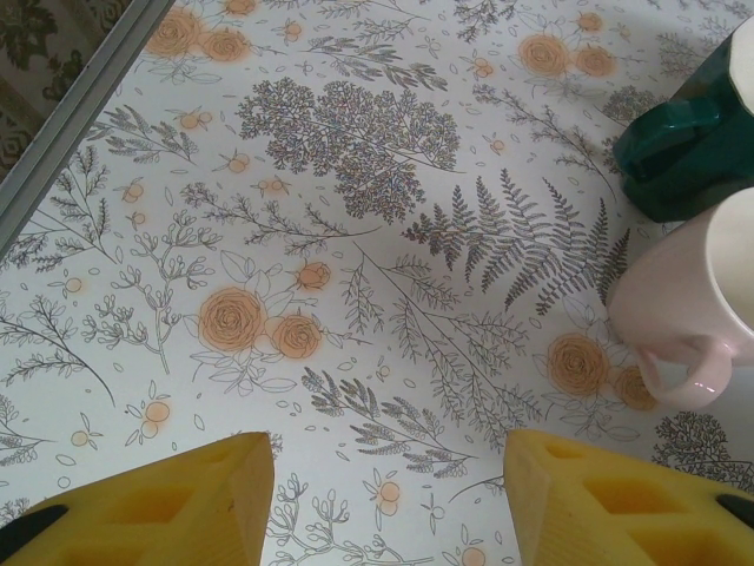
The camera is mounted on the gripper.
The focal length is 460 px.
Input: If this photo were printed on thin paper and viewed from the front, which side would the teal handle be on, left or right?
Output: right
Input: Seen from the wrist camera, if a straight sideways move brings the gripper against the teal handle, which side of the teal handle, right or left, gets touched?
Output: left
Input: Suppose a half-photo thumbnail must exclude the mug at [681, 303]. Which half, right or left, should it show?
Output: left
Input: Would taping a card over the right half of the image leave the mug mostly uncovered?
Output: no
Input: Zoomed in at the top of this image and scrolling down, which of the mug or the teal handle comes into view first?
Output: the teal handle
